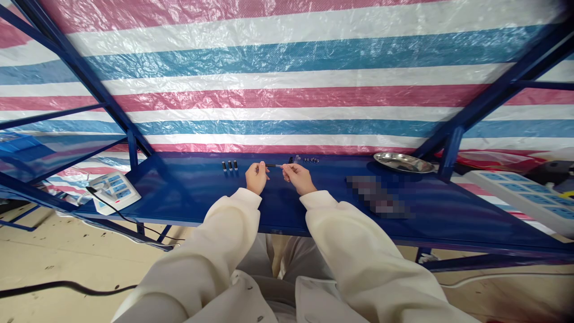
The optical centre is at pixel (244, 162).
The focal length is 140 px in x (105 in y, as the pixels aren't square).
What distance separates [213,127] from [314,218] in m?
0.519

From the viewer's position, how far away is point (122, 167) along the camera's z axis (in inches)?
34.47

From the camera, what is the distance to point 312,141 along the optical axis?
56.9 cm

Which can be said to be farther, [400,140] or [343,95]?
[400,140]

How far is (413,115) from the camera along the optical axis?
1.506 ft

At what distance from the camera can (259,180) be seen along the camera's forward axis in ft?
1.211

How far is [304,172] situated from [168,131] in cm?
57.7

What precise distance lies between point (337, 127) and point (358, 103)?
0.109 m

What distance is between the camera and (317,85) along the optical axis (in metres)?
0.440

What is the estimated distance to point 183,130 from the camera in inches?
23.64

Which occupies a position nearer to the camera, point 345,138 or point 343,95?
point 343,95

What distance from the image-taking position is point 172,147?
2.217 feet

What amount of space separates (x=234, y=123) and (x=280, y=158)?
0.898 feet

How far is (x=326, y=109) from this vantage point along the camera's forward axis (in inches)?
19.14

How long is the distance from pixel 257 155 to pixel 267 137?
4.68 inches

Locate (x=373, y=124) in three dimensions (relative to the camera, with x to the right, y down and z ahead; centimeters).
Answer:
(46.4, -17.9, 51.0)

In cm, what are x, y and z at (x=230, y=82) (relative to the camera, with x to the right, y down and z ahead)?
(-4.2, -33.4, 45.1)

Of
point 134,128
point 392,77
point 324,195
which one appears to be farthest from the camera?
point 134,128

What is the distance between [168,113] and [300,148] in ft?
1.834

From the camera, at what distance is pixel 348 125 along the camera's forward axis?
1.713ft

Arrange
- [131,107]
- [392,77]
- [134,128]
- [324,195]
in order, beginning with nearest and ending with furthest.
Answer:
[324,195]
[392,77]
[131,107]
[134,128]

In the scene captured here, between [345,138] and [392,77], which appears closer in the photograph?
[392,77]

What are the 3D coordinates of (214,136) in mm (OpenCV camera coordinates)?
(-124, -144, 609)
